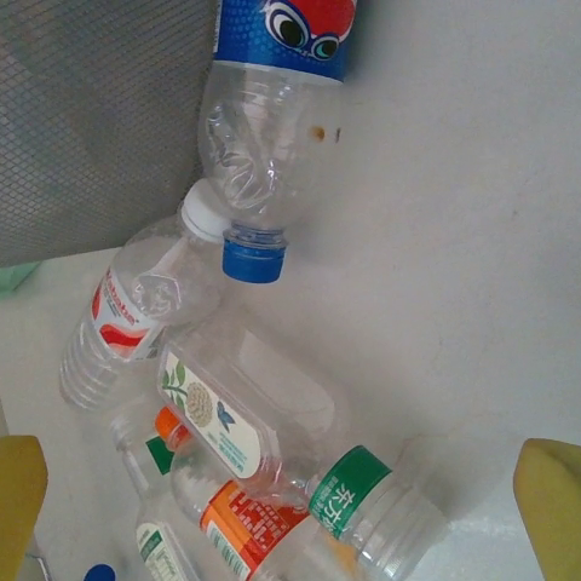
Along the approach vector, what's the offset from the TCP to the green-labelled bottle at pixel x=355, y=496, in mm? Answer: Roughly 70mm.
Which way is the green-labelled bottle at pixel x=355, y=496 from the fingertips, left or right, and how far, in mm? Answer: Around 32mm right.
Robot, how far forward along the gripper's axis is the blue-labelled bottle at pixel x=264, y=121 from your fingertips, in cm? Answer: Approximately 13.4cm.
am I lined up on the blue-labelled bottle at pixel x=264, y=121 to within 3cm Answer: no
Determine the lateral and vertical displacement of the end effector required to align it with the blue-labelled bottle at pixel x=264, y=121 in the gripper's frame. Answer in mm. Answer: Move the gripper 6mm left and 47mm up.
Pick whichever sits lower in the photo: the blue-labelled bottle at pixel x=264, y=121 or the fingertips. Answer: The fingertips are lower in the photo.
